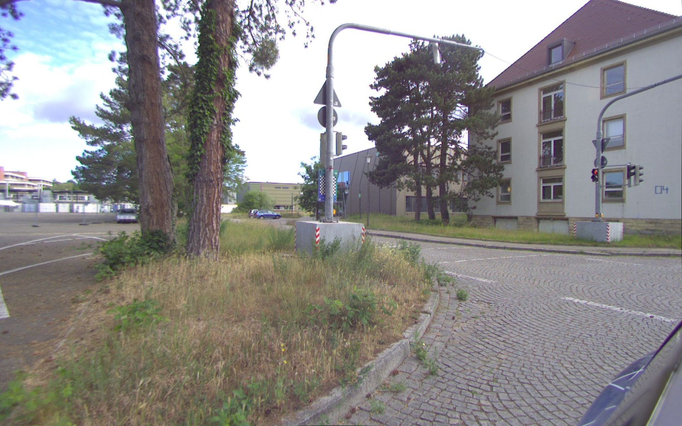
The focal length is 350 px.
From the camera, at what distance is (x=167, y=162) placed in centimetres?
795

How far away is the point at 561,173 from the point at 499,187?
218 inches

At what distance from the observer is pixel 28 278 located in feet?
21.6

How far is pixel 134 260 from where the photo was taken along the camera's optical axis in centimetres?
700

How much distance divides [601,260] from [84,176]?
144 feet

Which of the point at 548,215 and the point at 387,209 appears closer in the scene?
the point at 548,215

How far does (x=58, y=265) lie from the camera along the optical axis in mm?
7815

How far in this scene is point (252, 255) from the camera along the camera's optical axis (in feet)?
26.0

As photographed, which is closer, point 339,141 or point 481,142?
point 339,141

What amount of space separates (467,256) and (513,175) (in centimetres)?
2266

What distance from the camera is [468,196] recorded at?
2828 centimetres

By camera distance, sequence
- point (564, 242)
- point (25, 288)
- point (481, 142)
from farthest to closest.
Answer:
1. point (481, 142)
2. point (564, 242)
3. point (25, 288)

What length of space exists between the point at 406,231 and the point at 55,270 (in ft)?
60.5

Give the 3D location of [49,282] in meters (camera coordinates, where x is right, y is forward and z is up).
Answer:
(-5.09, 6.25, -1.26)

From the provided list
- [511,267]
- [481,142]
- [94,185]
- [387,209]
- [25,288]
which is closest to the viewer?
[25,288]

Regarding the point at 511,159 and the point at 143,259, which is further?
the point at 511,159

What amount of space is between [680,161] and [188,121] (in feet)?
88.5

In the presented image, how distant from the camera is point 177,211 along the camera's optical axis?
8459 millimetres

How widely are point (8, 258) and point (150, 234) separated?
3889mm

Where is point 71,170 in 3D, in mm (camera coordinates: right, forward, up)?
(-27362, 36427, 3806)

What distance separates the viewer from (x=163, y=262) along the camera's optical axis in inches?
279

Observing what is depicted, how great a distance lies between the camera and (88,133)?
37237 mm

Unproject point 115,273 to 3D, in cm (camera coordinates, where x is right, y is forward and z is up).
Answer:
(-418, 666, -117)
